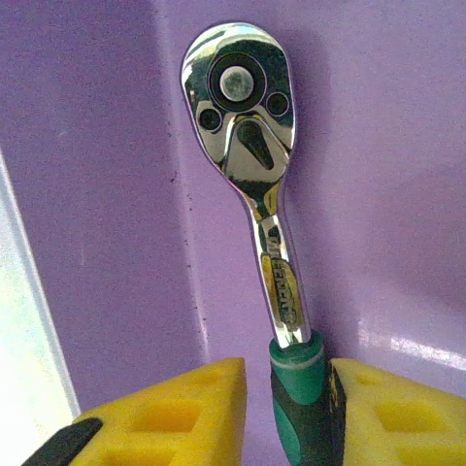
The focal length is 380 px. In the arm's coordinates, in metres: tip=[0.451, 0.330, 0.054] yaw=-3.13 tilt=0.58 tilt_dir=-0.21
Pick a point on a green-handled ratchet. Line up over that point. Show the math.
Green-handled ratchet: at (251, 146)
Spot straight below the gripper: (344, 314)
Offset right in the image ≈ -0.018 m
Offset up in the image ≈ 0.053 m
Image right, in the arm's axes = (cos(yaw), sin(yaw)) = (cos(-3.13), sin(-3.13)) = (-1.000, -0.012)
Image up, in the arm's axes = (-sin(yaw), cos(yaw)) = (0.012, -1.000)
Move = offset right × image right + offset up × image up = -0.018 × (-1.000, -0.012) + 0.053 × (0.012, -1.000) = (0.019, -0.053) m
Goal = tip + move = (0.451, 0.330) + (0.019, -0.053) = (0.470, 0.277) m
Distance to move = √(0.019² + (-0.053)²) = 0.056 m
Already lined up (within 0.02 m)? 0.056 ≥ 0.02, so no
